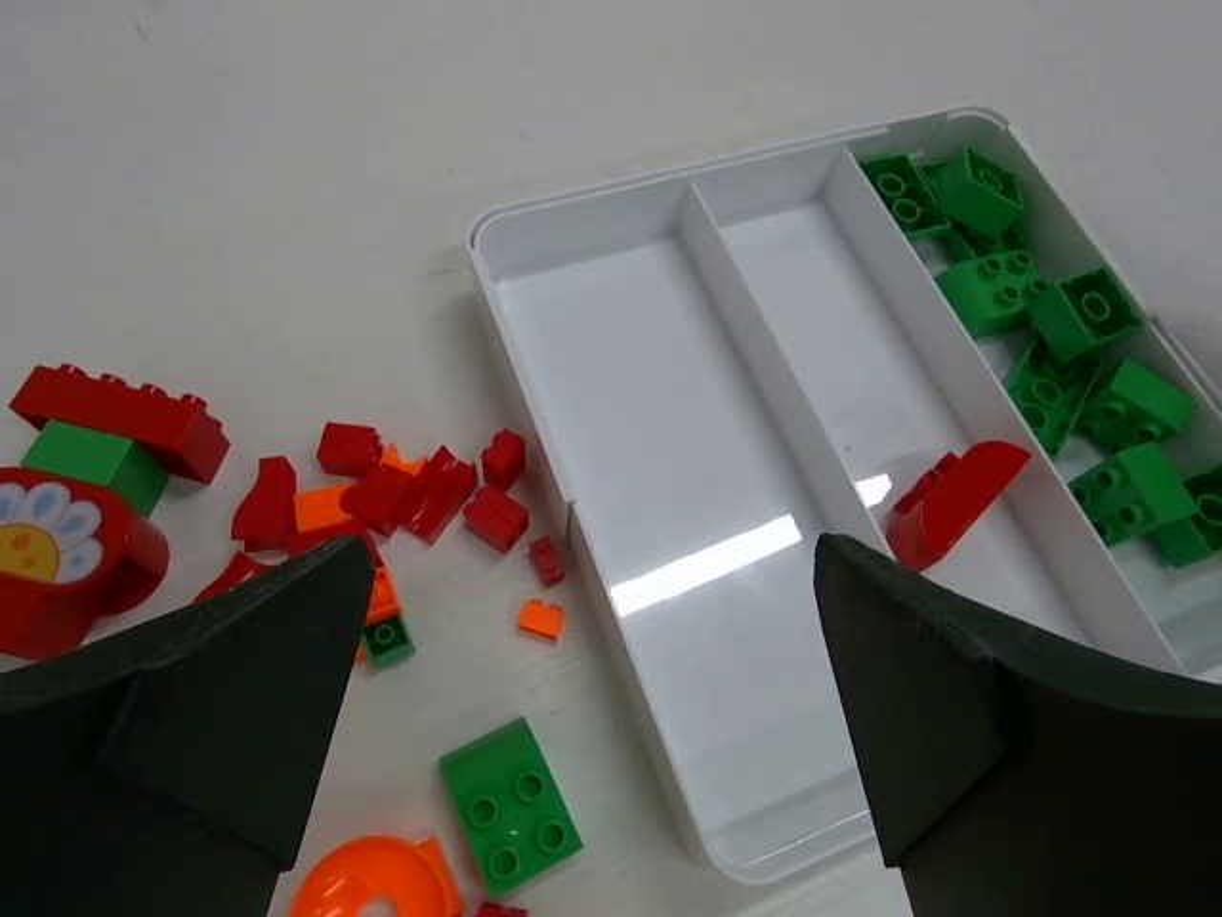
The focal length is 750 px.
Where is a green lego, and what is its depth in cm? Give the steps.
Location: (520, 830)
Endpoints: (478, 740), (539, 874)
Size in pixels = √((539 − 478)² + (874 − 740)²) = 147 px
Actual size ≈ 4.6 cm
Depth = focal length × actual size ÷ size in pixels = 750 × 4.6 ÷ 147 = 23.5 cm
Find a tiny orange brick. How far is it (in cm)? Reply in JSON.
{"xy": [541, 619], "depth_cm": 27.5}
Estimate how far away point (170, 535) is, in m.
0.280
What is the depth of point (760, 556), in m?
0.295
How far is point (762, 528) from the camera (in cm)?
30.0
